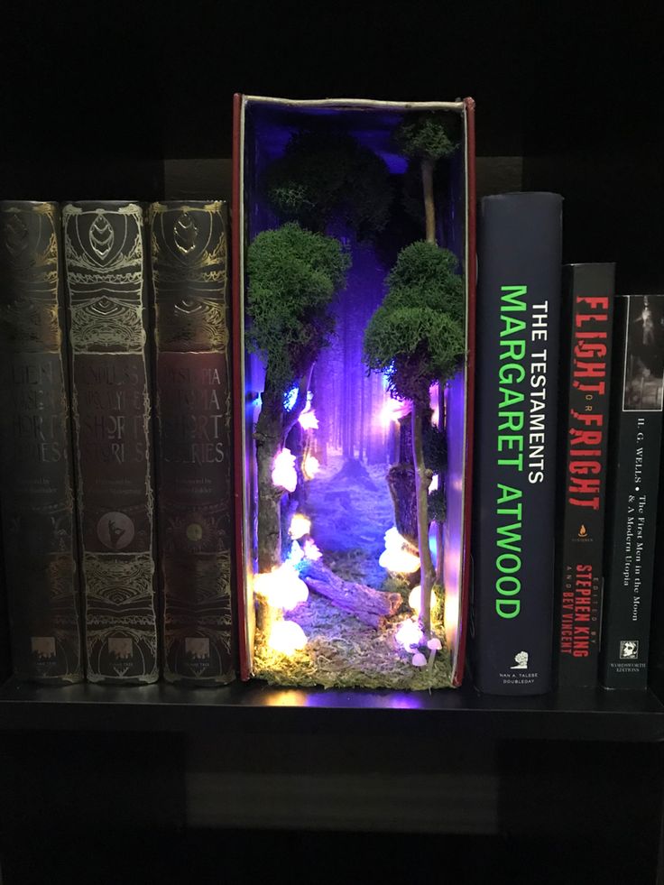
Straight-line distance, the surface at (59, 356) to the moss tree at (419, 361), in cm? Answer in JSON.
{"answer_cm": 17.5}
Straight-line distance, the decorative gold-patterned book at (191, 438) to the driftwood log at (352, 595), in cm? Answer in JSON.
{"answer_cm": 13.5}
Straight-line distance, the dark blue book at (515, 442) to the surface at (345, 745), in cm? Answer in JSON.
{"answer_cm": 29.1}
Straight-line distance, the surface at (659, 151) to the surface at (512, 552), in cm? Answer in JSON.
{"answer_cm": 19.9}
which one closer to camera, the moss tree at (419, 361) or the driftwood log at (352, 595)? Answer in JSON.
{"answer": "moss tree"}
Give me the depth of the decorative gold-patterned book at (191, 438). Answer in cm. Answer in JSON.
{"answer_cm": 50.1}
